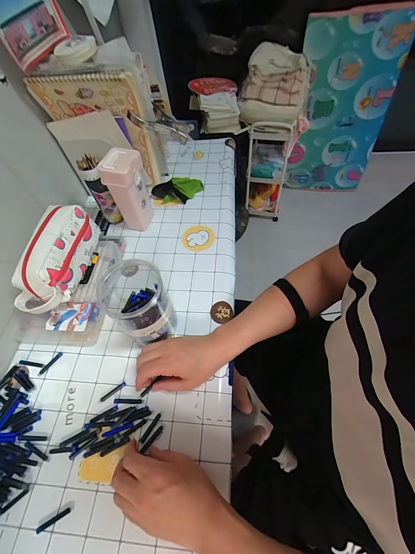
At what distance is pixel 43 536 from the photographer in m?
0.35

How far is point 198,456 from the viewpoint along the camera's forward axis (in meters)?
0.39

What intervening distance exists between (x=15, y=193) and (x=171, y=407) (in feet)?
1.63

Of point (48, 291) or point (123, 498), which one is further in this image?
point (48, 291)

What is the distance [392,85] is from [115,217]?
1676 millimetres

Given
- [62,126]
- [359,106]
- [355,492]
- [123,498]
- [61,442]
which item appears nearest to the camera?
[355,492]

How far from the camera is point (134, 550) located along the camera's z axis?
0.34 metres

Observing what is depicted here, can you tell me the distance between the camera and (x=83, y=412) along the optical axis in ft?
1.42

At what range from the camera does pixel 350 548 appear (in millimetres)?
425

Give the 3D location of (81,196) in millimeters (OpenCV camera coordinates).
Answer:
(-357, -229, 726)

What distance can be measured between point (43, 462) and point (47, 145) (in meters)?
0.64

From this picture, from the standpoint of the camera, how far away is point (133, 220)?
2.064 ft

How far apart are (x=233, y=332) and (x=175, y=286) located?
184mm

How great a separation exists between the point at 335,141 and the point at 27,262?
1.75m

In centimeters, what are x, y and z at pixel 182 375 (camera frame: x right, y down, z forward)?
(-4.0, 15.6, 40.5)

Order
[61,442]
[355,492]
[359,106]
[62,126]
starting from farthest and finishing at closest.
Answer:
[359,106]
[62,126]
[61,442]
[355,492]

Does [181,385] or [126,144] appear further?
[126,144]

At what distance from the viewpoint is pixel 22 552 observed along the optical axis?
1.134 ft

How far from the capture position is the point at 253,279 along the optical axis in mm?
1571

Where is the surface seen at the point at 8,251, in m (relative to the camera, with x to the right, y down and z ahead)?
(-0.379, -0.048, 0.489)

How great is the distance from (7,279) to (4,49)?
15.54 inches

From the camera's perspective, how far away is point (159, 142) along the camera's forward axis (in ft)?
2.22
